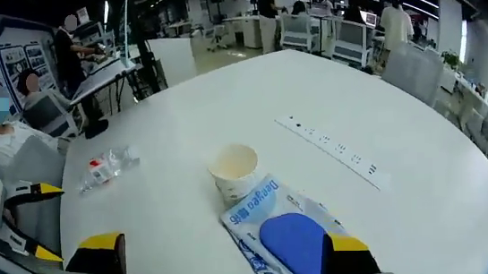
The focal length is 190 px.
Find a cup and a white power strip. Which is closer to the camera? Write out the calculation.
Cup: pixel (234, 168), depth ~ 26.1 cm
White power strip: pixel (351, 159), depth ~ 30.9 cm
Compare the depths: 26.1 < 30.9
Closer to the camera: cup
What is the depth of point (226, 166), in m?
0.264
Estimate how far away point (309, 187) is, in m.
0.289
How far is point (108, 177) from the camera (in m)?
0.362
